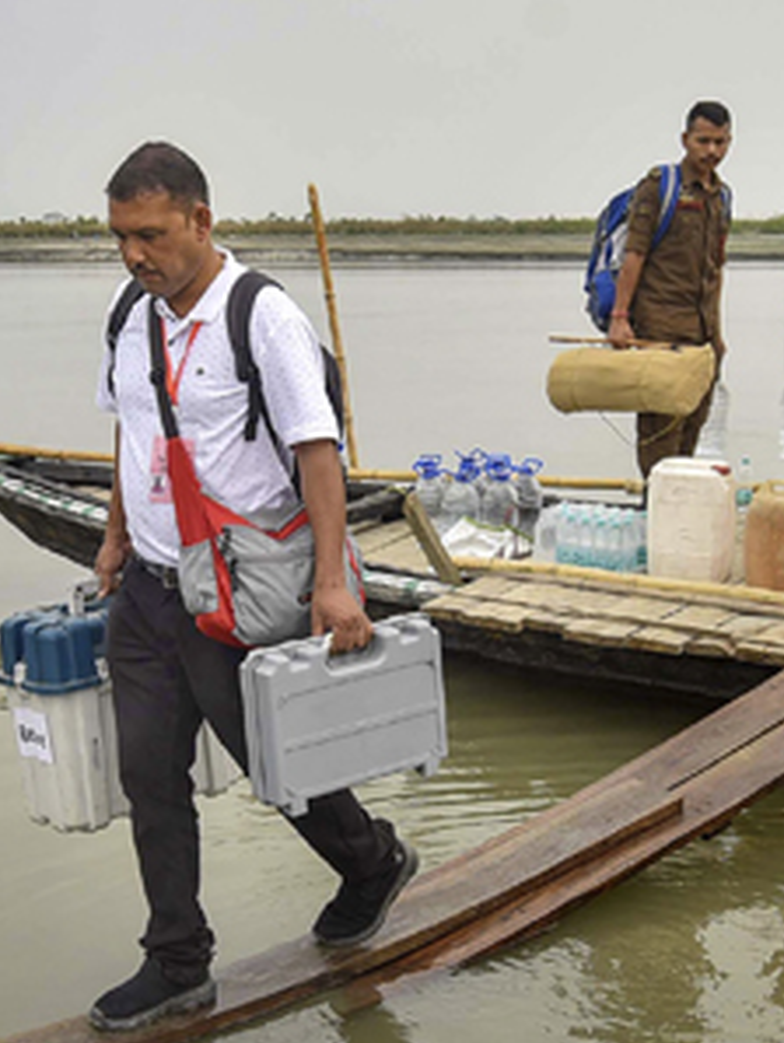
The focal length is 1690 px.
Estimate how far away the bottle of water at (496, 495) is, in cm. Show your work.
Endpoints: (499, 453), (498, 527)
Real size ≈ 36.9 cm
Apparent size = √((499 - 498)² + (527 - 453)²) = 74 px
Depth = focal length · real size / apparent size = 1690 · 36.9 / 74 = 842.7 cm
